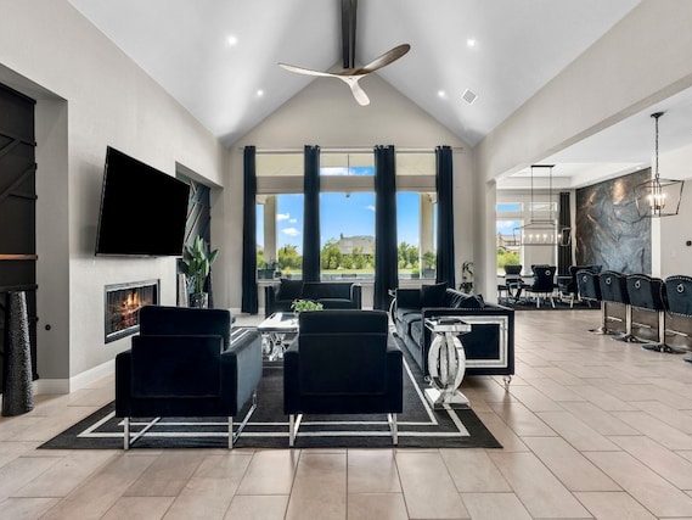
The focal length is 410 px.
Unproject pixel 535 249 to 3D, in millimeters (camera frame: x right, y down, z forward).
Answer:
(5897, -339, 12643)

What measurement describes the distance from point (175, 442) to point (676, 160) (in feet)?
31.3

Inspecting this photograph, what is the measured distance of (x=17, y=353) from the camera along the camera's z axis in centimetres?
339

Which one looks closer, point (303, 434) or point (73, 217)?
point (303, 434)

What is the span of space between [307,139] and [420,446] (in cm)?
736

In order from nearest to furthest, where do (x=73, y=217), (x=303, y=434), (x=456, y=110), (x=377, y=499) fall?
(x=377, y=499), (x=303, y=434), (x=73, y=217), (x=456, y=110)

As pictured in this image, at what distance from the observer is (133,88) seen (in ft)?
16.5

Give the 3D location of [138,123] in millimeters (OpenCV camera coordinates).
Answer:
(-2620, -1716, 5165)

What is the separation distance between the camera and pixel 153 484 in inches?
92.1

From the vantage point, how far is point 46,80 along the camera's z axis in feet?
11.9

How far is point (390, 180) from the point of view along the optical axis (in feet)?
29.2

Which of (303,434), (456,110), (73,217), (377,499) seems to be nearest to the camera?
(377,499)

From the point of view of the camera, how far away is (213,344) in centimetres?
276

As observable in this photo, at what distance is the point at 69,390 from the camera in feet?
12.9

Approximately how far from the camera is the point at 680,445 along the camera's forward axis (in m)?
2.77

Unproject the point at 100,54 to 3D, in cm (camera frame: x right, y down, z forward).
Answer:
(-262, -219, 437)

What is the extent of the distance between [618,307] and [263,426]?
6.28 meters

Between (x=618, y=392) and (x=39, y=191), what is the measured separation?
19.1 ft

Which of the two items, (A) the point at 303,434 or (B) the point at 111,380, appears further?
(B) the point at 111,380

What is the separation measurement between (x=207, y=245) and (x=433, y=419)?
6.64m

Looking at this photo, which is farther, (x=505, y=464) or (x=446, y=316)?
(x=446, y=316)

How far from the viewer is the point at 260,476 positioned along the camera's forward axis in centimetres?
241

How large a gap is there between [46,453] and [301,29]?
6.61m
